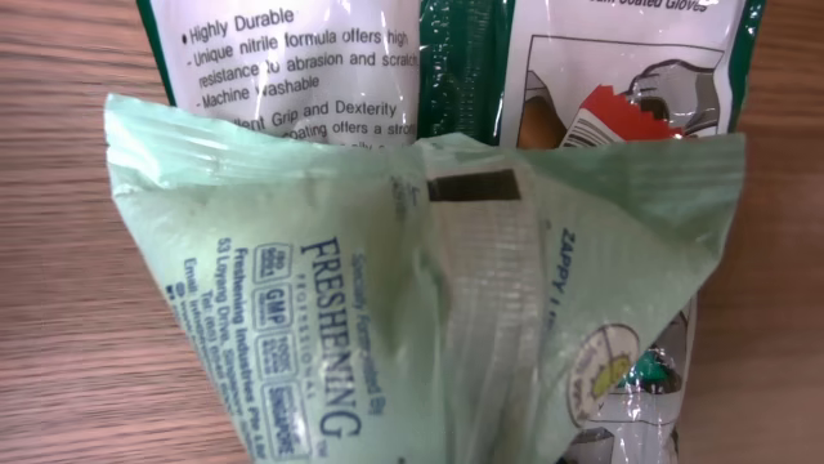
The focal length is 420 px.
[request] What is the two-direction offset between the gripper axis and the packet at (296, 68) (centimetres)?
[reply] 2.2cm left; 6.5cm up.
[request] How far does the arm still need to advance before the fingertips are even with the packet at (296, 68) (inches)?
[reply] About 0.8in.
